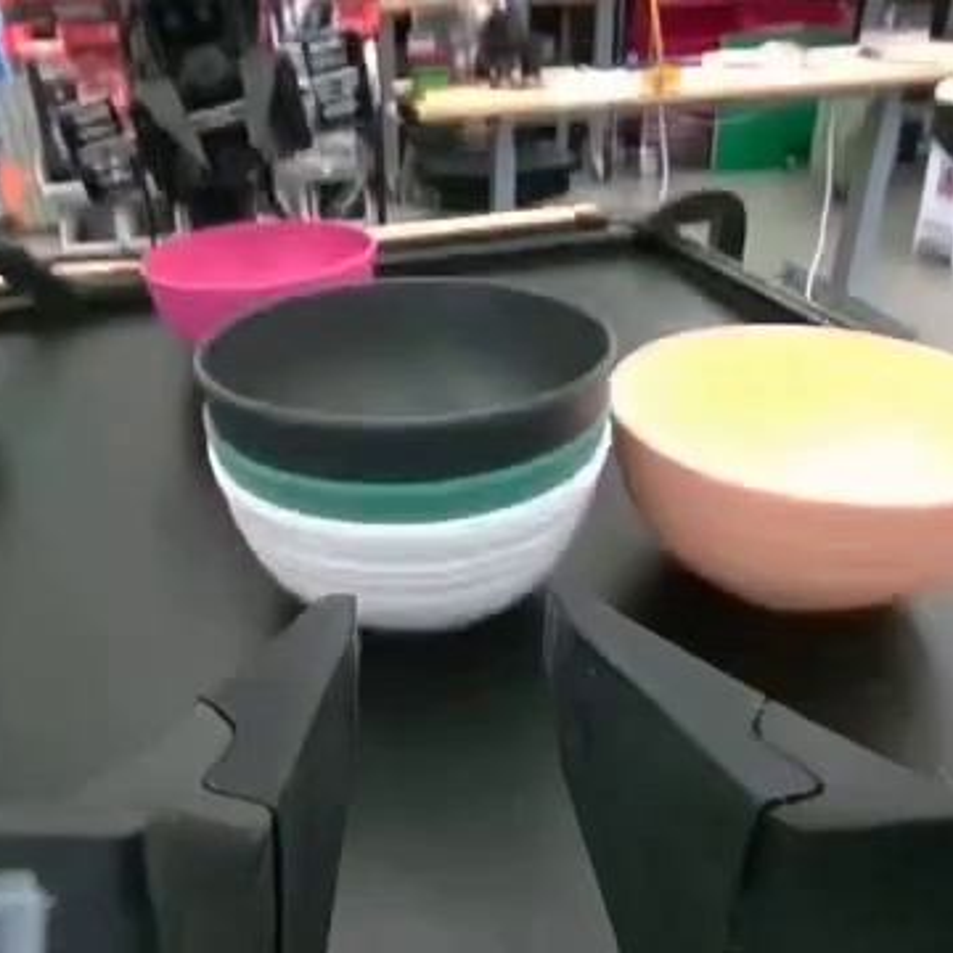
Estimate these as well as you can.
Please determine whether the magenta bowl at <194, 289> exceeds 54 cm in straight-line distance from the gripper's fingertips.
No.
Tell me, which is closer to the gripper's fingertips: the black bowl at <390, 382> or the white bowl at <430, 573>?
The white bowl.
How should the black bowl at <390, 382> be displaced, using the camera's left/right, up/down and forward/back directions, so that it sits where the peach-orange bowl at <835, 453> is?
19.6 cm to the right, 3.2 cm down, 1.1 cm back.
